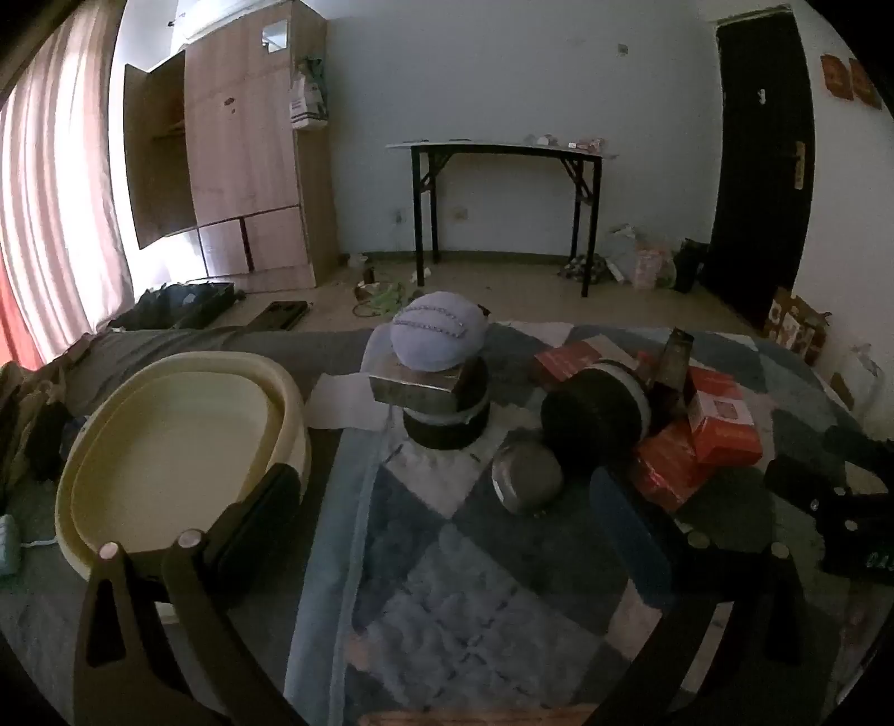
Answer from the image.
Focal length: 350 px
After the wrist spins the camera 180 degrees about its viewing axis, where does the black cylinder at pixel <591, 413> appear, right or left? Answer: left
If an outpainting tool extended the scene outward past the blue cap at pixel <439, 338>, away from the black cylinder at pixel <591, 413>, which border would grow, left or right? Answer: left
